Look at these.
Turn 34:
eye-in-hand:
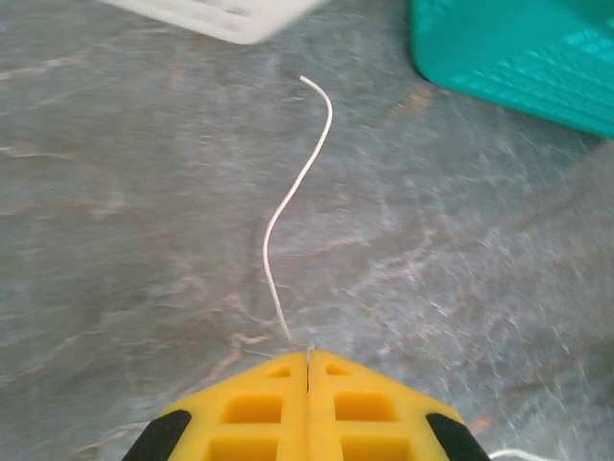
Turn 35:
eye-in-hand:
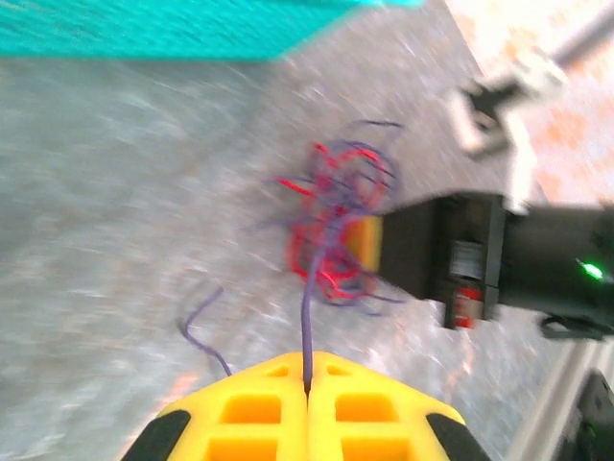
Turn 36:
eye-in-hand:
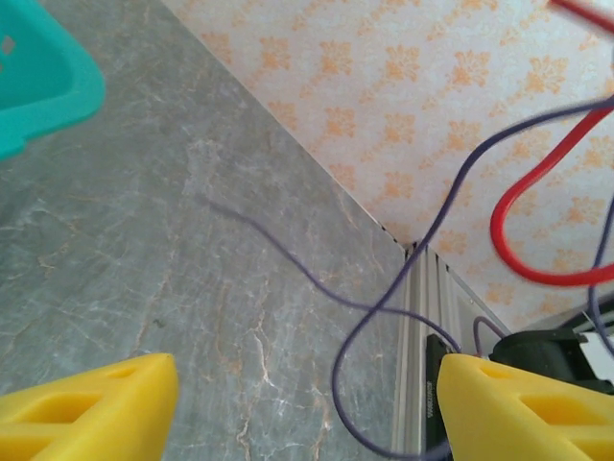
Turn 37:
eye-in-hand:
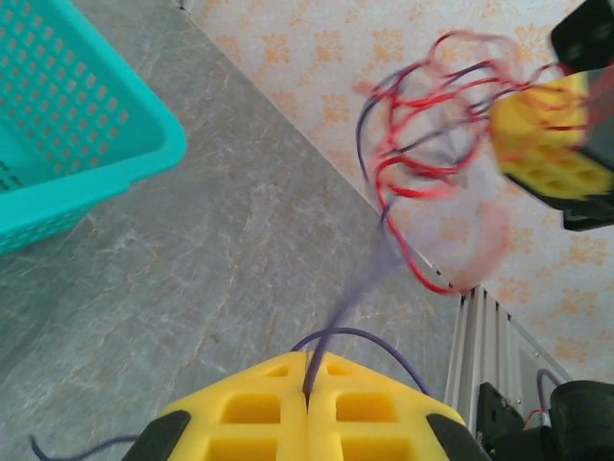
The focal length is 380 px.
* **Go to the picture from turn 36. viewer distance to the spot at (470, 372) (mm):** 79
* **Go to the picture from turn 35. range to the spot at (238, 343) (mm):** 200
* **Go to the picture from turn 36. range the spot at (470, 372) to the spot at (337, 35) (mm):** 551
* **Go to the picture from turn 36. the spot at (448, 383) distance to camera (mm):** 89
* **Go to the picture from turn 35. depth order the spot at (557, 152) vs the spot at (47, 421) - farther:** spot at (557, 152)
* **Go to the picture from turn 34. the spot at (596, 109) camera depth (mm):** 204
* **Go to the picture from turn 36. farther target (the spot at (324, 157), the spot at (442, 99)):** spot at (324, 157)
